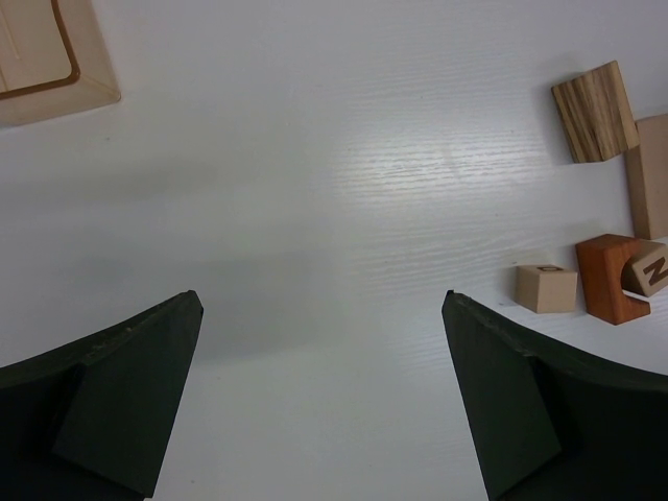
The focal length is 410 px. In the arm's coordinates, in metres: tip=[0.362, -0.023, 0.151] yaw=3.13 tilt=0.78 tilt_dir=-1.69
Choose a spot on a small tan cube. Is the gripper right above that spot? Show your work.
Small tan cube: pixel (546, 287)
Where the gripper would land: (306, 258)
Error right in the picture ≈ 0.167 m
Error up in the picture ≈ -0.022 m
Picture right, in the arm's axes = (cos(yaw), sin(yaw)) = (cos(3.13), sin(3.13)) = (-1.000, 0.012)
Picture up, in the arm's axes = (-sin(yaw), cos(yaw)) = (-0.012, -1.000)
Move = error right × picture right + error up × picture up = 0.167 × (-1.000, 0.012) + (-0.022) × (-0.012, -1.000) = (-0.167, 0.024) m
Target = tip + move = (0.362, -0.023) + (-0.167, 0.024) = (0.195, 0.001) m
Distance to move = √((-0.167)² + 0.024²) = 0.169 m
Lined up (within 0.02 m)? 0.169 ≥ 0.02, so no
